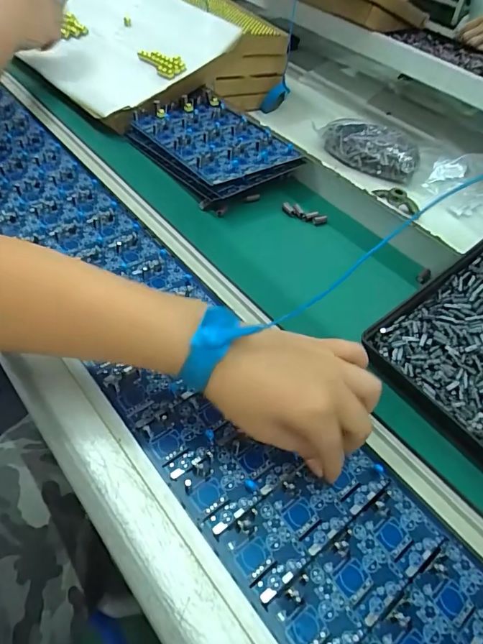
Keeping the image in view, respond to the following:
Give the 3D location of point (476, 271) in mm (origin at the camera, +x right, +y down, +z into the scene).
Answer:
(223, -48, 413)

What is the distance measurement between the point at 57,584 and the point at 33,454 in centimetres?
12.5

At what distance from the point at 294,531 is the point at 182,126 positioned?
48.5cm

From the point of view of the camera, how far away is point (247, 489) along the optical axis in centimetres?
31.4

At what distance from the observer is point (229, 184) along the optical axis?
487mm

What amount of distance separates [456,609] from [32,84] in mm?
796

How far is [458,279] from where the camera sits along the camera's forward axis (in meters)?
0.407

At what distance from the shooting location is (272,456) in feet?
1.097

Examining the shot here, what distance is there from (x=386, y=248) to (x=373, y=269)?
29 millimetres

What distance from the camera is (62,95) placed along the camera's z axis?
2.051ft

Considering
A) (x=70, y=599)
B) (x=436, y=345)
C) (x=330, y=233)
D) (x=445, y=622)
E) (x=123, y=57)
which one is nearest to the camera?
(x=445, y=622)

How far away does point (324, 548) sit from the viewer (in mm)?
294

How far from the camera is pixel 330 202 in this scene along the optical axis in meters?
0.534

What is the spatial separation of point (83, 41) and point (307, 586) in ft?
2.668

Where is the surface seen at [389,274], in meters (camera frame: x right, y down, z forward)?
(0.163, -0.053, 0.481)

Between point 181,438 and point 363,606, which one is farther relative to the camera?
point 181,438

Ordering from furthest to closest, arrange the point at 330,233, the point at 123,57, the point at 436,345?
the point at 123,57 > the point at 330,233 > the point at 436,345

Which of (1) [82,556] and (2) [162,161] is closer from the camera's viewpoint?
(1) [82,556]

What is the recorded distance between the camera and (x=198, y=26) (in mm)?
661

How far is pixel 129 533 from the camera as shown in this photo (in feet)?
0.904

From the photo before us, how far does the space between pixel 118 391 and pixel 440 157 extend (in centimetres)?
78.7

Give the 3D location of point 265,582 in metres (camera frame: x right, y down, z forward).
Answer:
(0.015, 0.166, 0.277)

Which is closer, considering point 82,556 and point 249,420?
point 249,420
